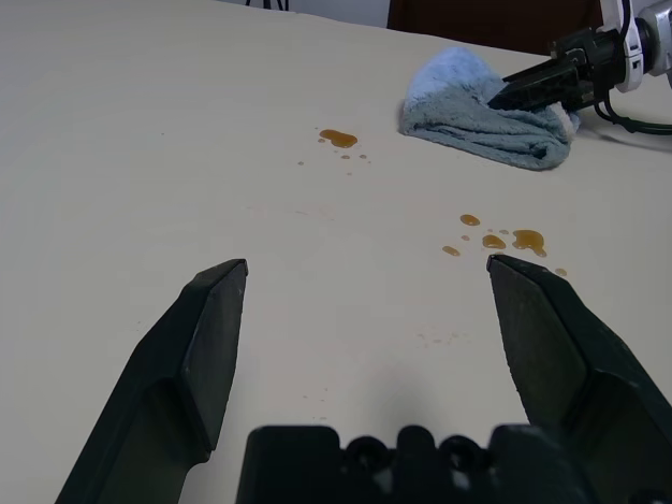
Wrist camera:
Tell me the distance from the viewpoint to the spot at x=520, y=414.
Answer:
182 mm.
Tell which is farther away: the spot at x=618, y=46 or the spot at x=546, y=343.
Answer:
The spot at x=618, y=46.
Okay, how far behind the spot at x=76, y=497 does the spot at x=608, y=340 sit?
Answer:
25 mm.
